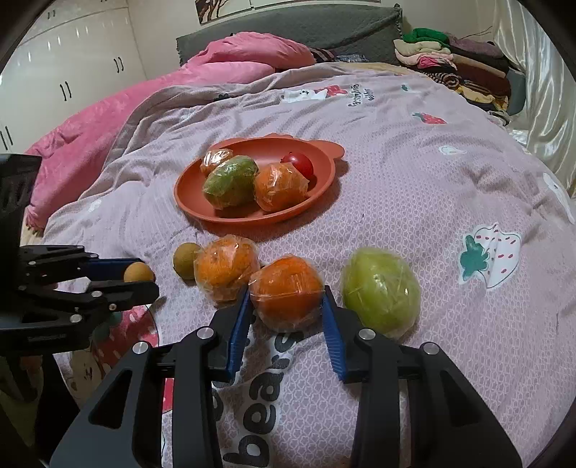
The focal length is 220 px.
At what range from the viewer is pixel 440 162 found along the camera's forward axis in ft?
0.578

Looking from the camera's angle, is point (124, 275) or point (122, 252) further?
point (122, 252)

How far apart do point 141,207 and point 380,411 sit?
27.3 cm

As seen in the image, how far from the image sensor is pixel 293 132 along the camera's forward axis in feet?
0.863

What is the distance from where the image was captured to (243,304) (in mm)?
100

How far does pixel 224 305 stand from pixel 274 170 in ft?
0.336

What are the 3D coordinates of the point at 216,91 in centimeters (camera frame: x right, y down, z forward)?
(-16.3, -34.0, 41.8)

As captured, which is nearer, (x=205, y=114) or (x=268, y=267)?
(x=268, y=267)

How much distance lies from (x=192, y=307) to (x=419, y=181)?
205 mm

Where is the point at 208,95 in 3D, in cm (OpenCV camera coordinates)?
(-17.8, -32.8, 41.1)

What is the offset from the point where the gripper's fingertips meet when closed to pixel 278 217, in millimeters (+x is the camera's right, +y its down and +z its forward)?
(-6, -50, 24)

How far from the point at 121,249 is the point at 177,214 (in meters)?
0.068

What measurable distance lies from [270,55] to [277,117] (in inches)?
27.99

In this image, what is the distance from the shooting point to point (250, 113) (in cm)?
33.9

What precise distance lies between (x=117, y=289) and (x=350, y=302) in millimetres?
142

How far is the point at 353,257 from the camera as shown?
11.1 cm

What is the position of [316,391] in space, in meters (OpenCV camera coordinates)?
(0.015, 0.076, 0.089)

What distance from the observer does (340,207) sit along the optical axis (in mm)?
161

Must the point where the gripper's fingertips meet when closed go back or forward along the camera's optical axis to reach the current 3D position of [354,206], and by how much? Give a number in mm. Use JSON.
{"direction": "forward", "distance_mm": 29}

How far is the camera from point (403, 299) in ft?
0.292

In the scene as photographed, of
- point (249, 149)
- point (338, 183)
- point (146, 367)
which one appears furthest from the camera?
point (249, 149)

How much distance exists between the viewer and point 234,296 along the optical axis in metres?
0.128

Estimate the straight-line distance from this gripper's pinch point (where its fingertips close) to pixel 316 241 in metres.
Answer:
0.043

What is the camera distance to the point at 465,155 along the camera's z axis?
17.4 centimetres

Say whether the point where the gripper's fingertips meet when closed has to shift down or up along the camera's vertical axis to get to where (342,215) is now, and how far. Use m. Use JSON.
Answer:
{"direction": "up", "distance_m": 0.052}

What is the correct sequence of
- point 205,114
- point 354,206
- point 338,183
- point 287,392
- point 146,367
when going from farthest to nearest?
point 205,114 > point 338,183 > point 354,206 > point 287,392 > point 146,367
